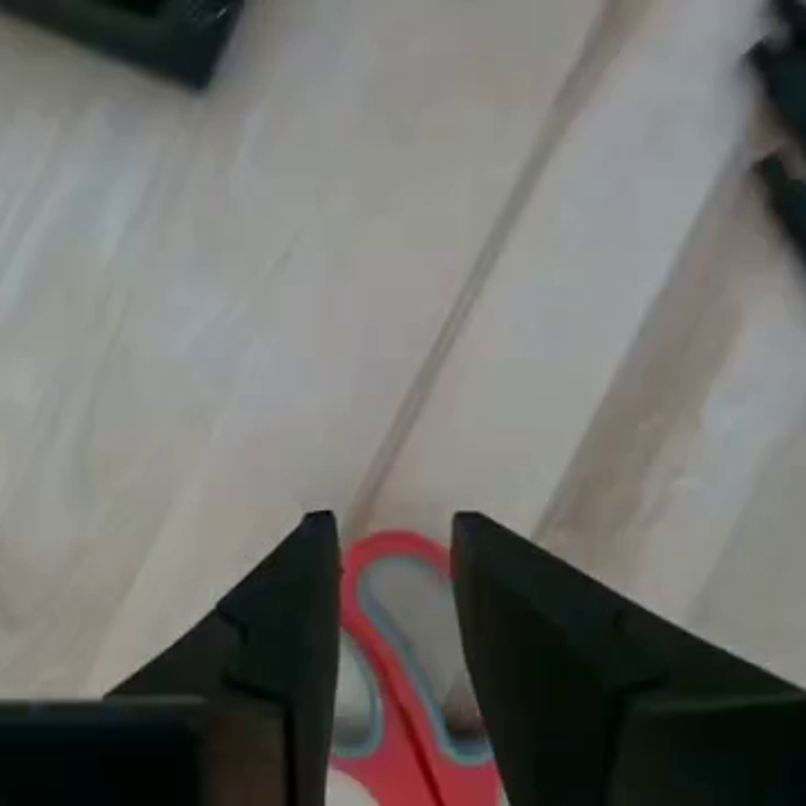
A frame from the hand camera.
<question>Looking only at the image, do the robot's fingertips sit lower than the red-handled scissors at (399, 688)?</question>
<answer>no</answer>
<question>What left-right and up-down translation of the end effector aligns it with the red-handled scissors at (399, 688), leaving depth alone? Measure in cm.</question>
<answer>right 1.2, then down 8.9</answer>
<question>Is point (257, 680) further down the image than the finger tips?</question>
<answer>yes</answer>
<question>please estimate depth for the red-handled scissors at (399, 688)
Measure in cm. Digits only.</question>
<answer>20.5</answer>
